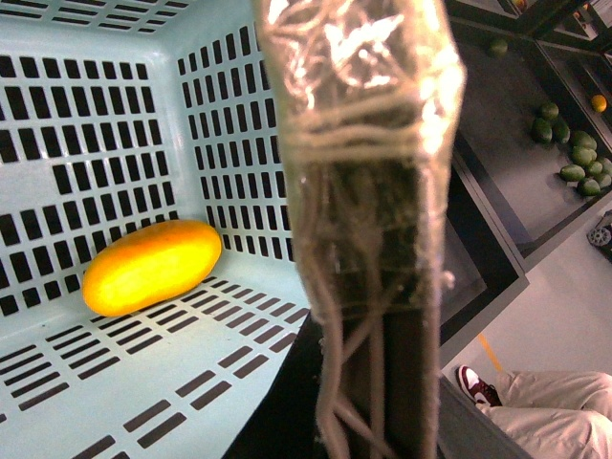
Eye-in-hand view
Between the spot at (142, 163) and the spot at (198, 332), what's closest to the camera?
It looks like the spot at (198, 332) is nearer.
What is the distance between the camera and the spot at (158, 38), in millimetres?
304 mm or so.
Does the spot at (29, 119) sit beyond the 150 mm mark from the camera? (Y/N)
Y
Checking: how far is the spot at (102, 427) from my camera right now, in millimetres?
Roughly 200 mm.
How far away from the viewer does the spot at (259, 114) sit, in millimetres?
280 mm.
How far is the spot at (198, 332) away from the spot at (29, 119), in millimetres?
Approximately 189 mm.
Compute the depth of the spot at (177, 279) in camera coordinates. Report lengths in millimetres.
Roughly 298 mm from the viewpoint.
